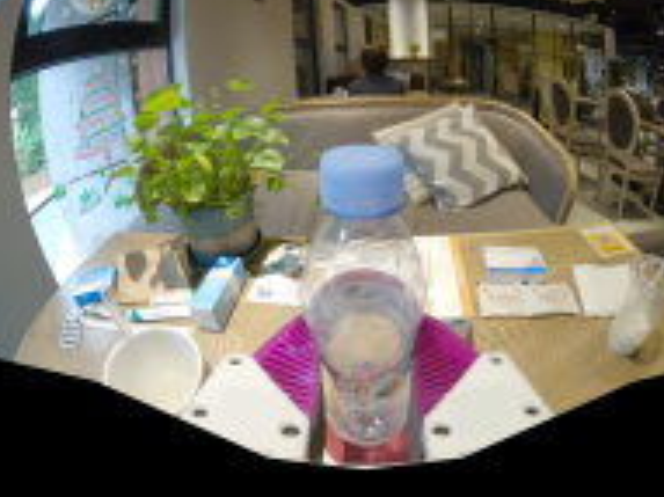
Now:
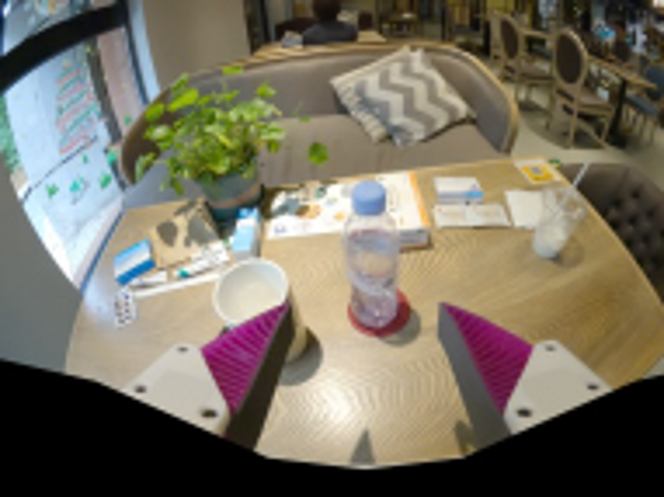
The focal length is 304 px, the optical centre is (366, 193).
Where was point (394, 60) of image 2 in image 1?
[442, 115]
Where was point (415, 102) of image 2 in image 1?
[463, 162]
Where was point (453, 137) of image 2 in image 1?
[503, 204]
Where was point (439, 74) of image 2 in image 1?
[491, 133]
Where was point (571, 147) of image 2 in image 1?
[620, 219]
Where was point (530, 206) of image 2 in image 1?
[605, 286]
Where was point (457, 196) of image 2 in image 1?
[511, 272]
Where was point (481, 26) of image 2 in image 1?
[531, 94]
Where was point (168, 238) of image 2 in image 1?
[134, 270]
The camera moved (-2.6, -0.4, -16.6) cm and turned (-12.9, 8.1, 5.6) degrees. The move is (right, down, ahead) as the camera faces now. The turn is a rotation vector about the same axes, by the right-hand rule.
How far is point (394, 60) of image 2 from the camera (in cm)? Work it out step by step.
In image 1: (442, 115)
Lens distortion: too large to triangulate
Estimated depth ≈ 134.7 cm
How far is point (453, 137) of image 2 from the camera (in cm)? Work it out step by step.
In image 1: (503, 204)
Lens distortion: too large to triangulate
Estimated depth ≈ 125.5 cm
